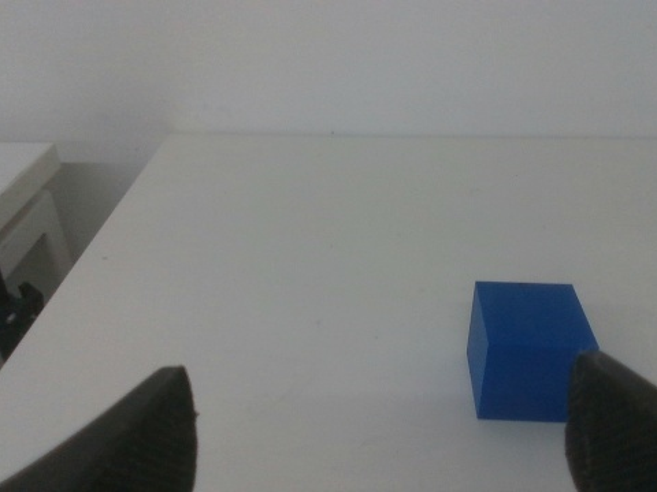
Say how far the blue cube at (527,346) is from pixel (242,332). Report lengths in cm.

Around 17.3cm, point to point.

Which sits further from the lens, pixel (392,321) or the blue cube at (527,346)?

Pixel (392,321).

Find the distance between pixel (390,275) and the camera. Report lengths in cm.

It's about 42.0cm away.

